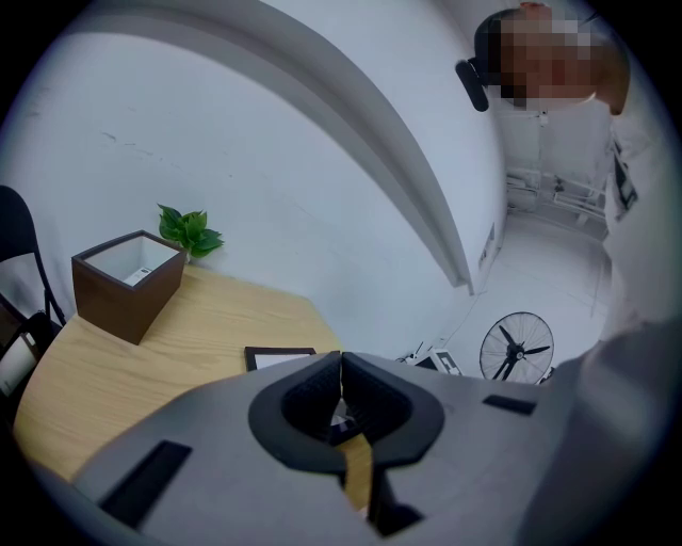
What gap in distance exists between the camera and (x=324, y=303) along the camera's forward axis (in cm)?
76.3

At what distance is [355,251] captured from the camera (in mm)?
746

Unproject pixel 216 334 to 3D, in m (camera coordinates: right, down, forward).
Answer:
(-0.250, 0.123, 0.265)

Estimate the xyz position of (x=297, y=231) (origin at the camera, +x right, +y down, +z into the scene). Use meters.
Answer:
(-0.161, -0.153, 0.574)

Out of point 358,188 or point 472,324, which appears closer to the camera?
point 358,188

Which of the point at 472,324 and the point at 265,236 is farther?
the point at 472,324

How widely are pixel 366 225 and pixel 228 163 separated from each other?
0.587m

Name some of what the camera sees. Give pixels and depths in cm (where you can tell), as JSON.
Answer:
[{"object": "white wall", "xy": [265, 161], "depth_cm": 42.7}, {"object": "round black wire fan", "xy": [515, 348]}]

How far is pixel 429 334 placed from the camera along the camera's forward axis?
187.7 cm

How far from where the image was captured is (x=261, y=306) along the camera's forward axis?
0.450 metres

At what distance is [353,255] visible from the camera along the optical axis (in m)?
0.748

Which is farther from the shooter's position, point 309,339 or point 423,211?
point 423,211

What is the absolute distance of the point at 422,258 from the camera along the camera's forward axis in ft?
3.597

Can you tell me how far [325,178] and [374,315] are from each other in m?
0.831

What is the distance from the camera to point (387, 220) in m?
0.782

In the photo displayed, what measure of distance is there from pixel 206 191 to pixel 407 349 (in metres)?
2.018

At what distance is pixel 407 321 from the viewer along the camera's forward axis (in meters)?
1.338

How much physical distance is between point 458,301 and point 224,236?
2.726 m
